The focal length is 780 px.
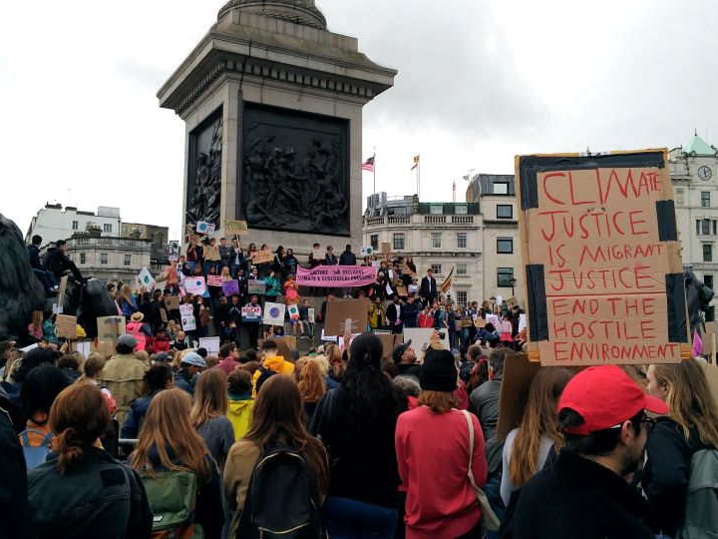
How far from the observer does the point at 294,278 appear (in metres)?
21.7

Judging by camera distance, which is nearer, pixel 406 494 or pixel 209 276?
pixel 406 494

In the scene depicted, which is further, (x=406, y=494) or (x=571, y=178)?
(x=406, y=494)

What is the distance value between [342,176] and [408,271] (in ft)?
12.1

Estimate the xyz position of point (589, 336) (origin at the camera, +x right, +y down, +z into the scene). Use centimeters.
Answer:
(136, 40, 458)

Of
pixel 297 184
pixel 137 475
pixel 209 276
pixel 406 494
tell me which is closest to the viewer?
pixel 137 475

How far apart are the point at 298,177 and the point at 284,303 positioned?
4.86 metres

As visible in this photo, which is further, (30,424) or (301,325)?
(301,325)

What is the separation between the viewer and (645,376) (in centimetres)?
643

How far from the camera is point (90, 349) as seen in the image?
12.3 m

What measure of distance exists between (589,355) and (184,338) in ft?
50.0

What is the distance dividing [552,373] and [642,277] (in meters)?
0.79

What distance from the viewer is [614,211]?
185 inches

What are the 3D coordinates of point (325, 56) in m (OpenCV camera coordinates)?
(-1.03, -6.59, 24.09)

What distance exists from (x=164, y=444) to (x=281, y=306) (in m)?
14.3

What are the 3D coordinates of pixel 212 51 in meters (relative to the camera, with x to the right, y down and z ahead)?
(-4.21, -6.28, 22.42)

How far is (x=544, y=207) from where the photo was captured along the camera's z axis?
474cm

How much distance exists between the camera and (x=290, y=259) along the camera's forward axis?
72.2ft

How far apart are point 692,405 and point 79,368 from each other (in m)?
6.01

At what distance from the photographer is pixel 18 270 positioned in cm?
1183

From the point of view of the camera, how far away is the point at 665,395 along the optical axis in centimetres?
444

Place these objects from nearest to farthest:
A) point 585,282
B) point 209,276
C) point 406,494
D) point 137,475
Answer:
point 137,475, point 585,282, point 406,494, point 209,276

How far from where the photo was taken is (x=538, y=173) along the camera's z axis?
4.79 meters
